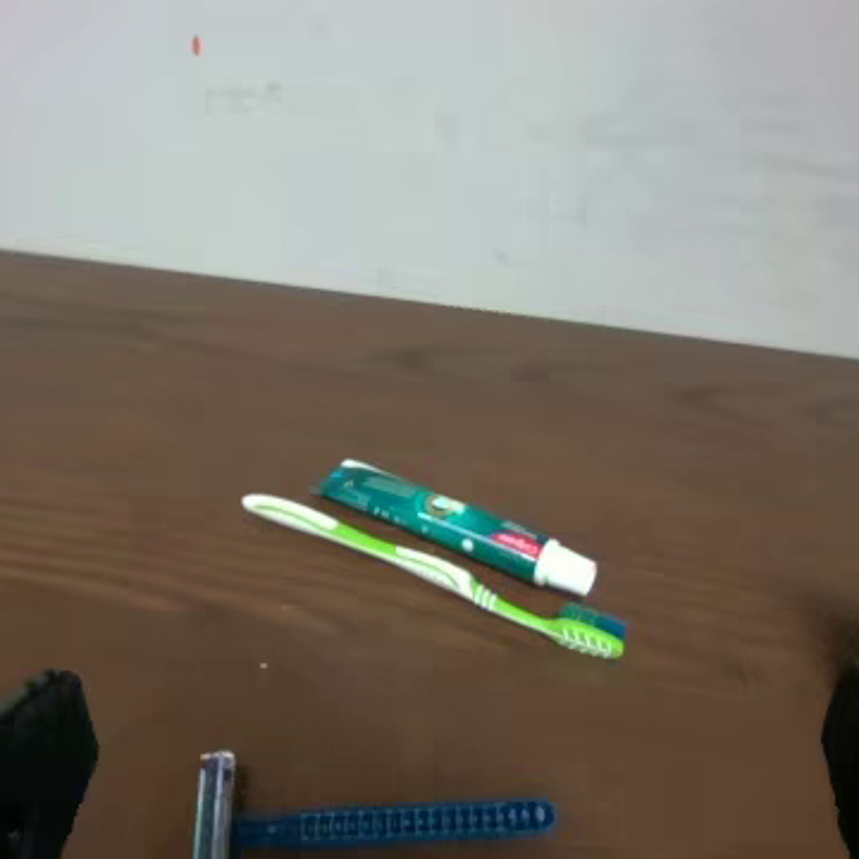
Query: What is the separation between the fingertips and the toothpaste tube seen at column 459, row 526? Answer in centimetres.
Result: approx. 26.5 cm
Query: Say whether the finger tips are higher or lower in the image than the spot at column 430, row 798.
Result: higher
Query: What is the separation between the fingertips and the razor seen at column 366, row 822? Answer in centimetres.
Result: approx. 17.8 cm
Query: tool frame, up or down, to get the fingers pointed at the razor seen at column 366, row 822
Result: down
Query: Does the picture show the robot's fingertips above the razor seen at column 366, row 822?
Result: yes
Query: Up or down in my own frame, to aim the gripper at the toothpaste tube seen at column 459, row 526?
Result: down
